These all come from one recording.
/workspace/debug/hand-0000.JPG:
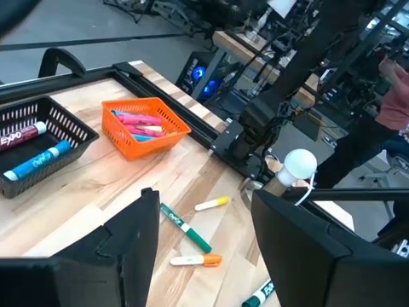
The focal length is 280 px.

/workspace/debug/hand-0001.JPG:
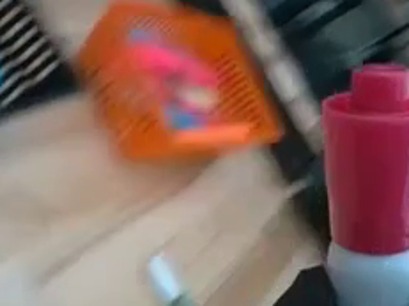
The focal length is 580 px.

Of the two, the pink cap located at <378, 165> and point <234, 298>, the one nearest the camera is the pink cap located at <378, 165>.
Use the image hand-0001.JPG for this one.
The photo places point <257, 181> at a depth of 21.7 inches.
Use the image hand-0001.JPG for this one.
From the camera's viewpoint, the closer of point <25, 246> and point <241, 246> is point <25, 246>.
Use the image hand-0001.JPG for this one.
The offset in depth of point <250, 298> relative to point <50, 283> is 4.8 inches.
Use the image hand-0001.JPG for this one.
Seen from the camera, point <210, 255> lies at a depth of 17.4 inches.
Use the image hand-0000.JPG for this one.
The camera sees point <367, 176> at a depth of 142.4 inches.
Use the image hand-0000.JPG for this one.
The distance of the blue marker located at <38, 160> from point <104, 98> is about 10.4 inches.
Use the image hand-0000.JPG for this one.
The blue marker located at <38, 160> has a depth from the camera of 14.1 inches.
